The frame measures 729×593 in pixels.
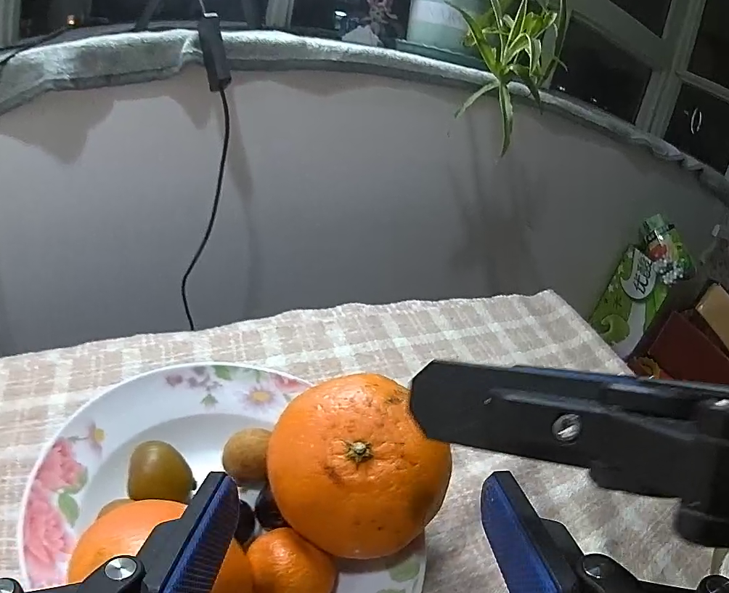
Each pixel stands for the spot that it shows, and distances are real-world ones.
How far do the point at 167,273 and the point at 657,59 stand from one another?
1982 millimetres

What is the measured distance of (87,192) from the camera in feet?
1.14

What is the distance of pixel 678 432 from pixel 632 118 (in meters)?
2.09

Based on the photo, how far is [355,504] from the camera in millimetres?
140

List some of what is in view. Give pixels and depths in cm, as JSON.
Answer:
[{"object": "plate", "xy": [195, 400], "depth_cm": 21.9}, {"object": "tan fruit", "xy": [247, 453], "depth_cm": 19.4}, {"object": "green packet", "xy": [651, 272], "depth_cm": 67.5}, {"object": "small mandarin", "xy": [290, 569], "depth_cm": 14.2}, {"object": "green-brown fruit", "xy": [158, 470], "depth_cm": 17.1}]

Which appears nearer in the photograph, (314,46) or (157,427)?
(157,427)

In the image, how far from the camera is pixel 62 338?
41.1 cm

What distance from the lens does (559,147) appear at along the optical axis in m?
0.54

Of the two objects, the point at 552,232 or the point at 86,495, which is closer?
the point at 86,495

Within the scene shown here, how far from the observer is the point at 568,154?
548 mm

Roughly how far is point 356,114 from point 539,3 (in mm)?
242

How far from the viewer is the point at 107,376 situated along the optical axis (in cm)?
24.9

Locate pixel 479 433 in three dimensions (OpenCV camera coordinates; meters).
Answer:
(0.024, 0.028, 0.088)

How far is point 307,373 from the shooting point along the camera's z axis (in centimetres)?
28.7

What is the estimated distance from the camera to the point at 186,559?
7.3 cm

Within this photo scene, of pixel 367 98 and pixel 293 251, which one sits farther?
pixel 293 251

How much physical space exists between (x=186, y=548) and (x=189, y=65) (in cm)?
36.2

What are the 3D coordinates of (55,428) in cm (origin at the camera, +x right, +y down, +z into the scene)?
(-18.1, 7.0, 20.6)
